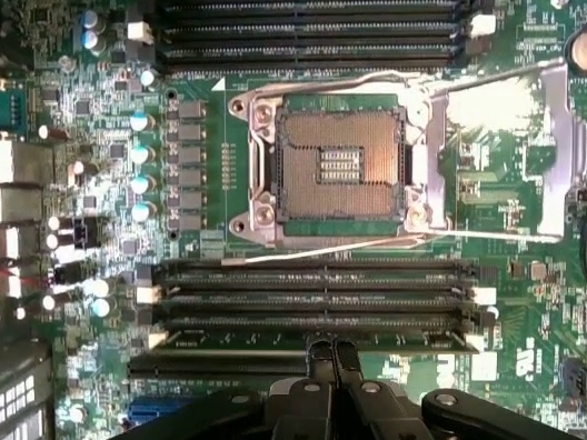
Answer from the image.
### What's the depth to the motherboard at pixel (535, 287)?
20.0 cm or so.

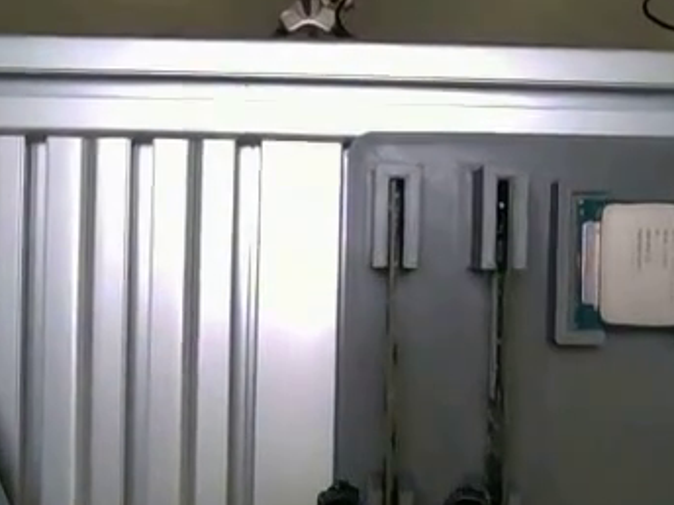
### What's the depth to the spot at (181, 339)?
28.5 cm or so.

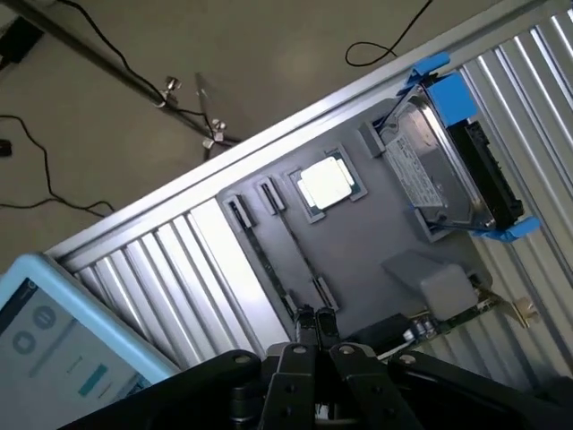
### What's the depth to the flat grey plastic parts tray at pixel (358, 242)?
35.3 cm or so.

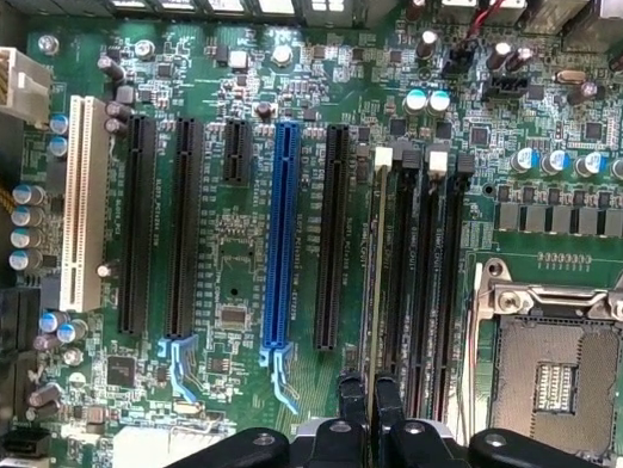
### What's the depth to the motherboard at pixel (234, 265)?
19.9 cm or so.

